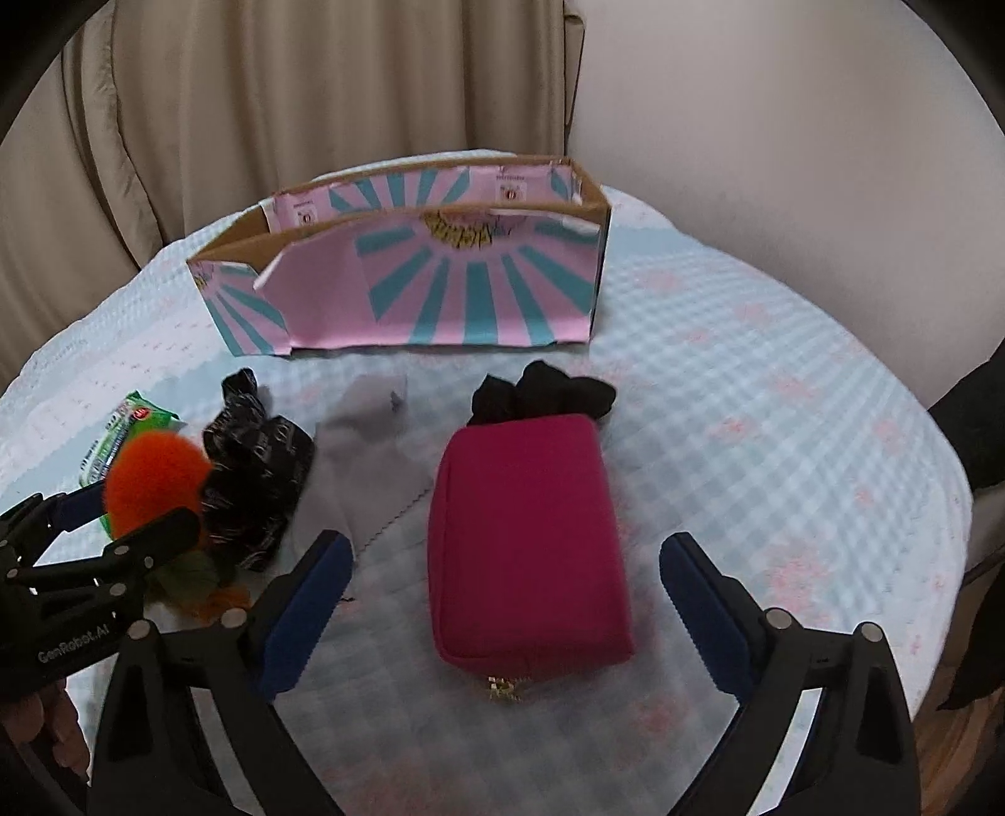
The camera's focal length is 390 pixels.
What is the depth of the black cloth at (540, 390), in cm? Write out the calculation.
Actual size ≈ 7.1 cm
Edges: (474, 393), (614, 388)
Size in the image = √((614 − 474)² + (393 − 388)²) = 140 px
Depth = focal length × actual size / size in the image = 390 × 7.1 / 140 = 19.8 cm
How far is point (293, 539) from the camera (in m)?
0.163
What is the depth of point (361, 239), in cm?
20.0
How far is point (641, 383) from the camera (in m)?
0.226
